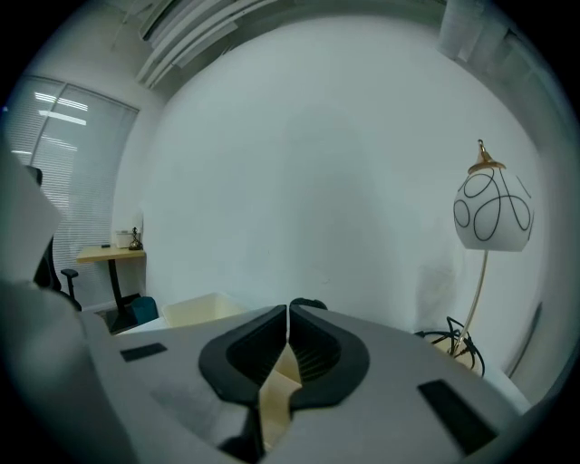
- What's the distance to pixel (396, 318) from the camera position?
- 28.3 cm
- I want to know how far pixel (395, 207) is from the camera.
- 28.9 cm
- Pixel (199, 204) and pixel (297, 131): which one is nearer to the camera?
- pixel (297, 131)
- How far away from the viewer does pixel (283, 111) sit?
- 39.0 cm
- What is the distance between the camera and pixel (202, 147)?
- 54.6 cm
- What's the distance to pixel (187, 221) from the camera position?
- 57.9 cm
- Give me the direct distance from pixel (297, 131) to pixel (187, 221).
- 62.3 cm
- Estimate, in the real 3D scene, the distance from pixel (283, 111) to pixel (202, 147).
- 44.1 cm
